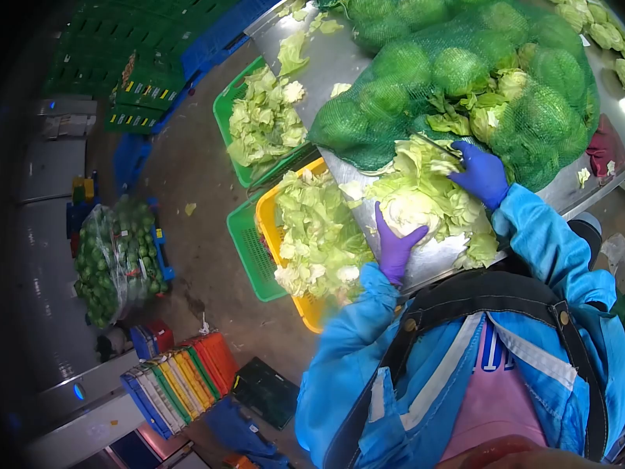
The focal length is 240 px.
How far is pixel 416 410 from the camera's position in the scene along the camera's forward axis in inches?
5.35

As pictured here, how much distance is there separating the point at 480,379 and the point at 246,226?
4.406ft

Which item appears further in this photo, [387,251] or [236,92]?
[236,92]

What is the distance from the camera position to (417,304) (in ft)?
0.825

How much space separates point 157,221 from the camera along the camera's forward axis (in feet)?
6.756

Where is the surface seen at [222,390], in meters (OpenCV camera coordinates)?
(-0.813, 1.318, 1.658)

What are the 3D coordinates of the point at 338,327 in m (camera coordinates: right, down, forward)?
(0.043, 0.157, 0.387)

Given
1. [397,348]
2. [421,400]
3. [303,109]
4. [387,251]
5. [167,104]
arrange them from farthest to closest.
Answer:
[167,104] → [303,109] → [387,251] → [397,348] → [421,400]

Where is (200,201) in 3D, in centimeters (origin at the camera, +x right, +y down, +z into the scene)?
(-90.8, -27.2, 178.8)

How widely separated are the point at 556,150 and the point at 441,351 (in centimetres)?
41.4

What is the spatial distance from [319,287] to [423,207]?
1.959 feet

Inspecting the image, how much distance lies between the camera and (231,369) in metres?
1.801

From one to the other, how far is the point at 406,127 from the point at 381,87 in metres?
0.101

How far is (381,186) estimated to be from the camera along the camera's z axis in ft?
1.714

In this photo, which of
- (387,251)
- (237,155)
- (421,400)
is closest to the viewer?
(421,400)

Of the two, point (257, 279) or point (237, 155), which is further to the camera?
point (257, 279)

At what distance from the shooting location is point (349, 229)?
69.3 cm

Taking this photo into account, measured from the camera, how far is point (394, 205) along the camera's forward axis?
1.409 feet

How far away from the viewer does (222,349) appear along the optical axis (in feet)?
6.057

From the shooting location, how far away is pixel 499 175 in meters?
0.285

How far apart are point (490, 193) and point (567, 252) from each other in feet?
0.506

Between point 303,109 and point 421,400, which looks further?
point 303,109

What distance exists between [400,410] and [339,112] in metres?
0.493
